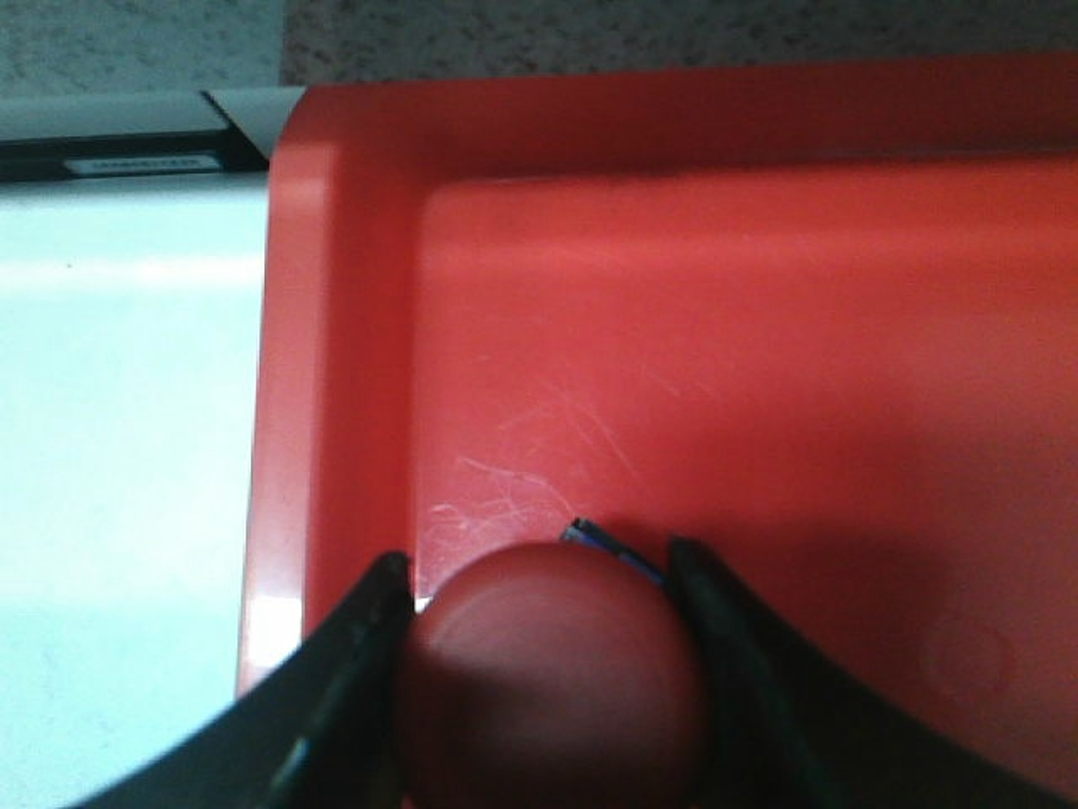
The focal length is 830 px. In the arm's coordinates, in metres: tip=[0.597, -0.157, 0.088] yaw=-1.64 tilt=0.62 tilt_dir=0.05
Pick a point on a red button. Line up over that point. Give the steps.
Red button: pixel (556, 676)
Spot straight below the gripper: (554, 612)
Offset right in the image ≈ 0.002 m
Offset up in the image ≈ -0.007 m
Image right, in the arm's axes = (cos(yaw), sin(yaw)) = (cos(-1.64), sin(-1.64)) = (-0.069, -0.998)
Image up, in the arm's axes = (-sin(yaw), cos(yaw)) = (0.998, -0.069)
Move = offset right × image right + offset up × image up = 0.002 × (-0.069, -0.998) + (-0.007) × (0.998, -0.069) = (-0.007, -0.002) m
Goal = tip + move = (0.597, -0.157) + (-0.007, -0.002) = (0.590, -0.159) m
Length of the move = √((-0.007)² + (-0.002)²) = 0.007 m
Lined up before moving (within 0.02 m)? 0.007 < 0.02, so yes
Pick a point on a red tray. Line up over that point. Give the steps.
Red tray: pixel (807, 321)
Spot straight below the gripper: (554, 612)
Offset right in the image ≈ 0.053 m
Offset up in the image ≈ 0.061 m
Image right, in the arm's axes = (cos(yaw), sin(yaw)) = (cos(-1.64), sin(-1.64)) = (-0.069, -0.998)
Image up, in the arm's axes = (-sin(yaw), cos(yaw)) = (0.998, -0.069)
Move = offset right × image right + offset up × image up = 0.053 × (-0.069, -0.998) + 0.061 × (0.998, -0.069) = (0.057, -0.057) m
Goal = tip + move = (0.597, -0.157) + (0.057, -0.057) = (0.654, -0.214) m
Length of the move = √(0.057² + (-0.057)²) = 0.081 m
Lined up before moving (within 0.02 m)? 0.081 ≥ 0.02, so no
